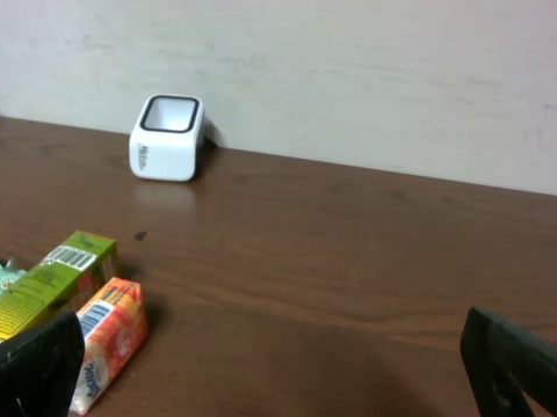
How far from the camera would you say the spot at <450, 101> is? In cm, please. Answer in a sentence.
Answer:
Measured from the camera, the spot at <450, 101> is 53.4 cm away.
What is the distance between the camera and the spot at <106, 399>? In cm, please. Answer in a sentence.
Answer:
The camera is separated from the spot at <106, 399> by 24.2 cm.
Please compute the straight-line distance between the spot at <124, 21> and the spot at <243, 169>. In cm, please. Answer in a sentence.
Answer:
The straight-line distance between the spot at <124, 21> and the spot at <243, 169> is 28.5 cm.
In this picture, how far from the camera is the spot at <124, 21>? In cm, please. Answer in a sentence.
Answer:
Looking through the camera, the spot at <124, 21> is about 55.1 cm away.
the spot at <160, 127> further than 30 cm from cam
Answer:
Yes.
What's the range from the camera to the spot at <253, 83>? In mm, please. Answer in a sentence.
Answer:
The distance between the lens and the spot at <253, 83> is 566 mm.
